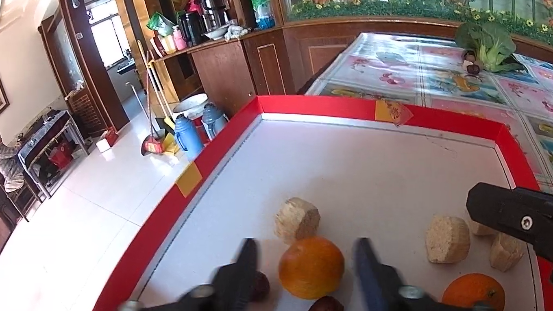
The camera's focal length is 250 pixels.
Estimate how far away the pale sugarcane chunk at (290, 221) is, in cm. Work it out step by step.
Real span: about 2.5 cm
Edge pixels: (275, 227), (318, 211)
Span in pixels = sqrt((318 - 275)^2 + (227 - 211)^2) = 46 px
Depth = focal length * real span / span in pixels = 250 * 2.5 / 46 = 13.6 cm
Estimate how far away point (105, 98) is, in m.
2.276
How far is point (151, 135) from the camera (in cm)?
181.6
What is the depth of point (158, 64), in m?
1.458
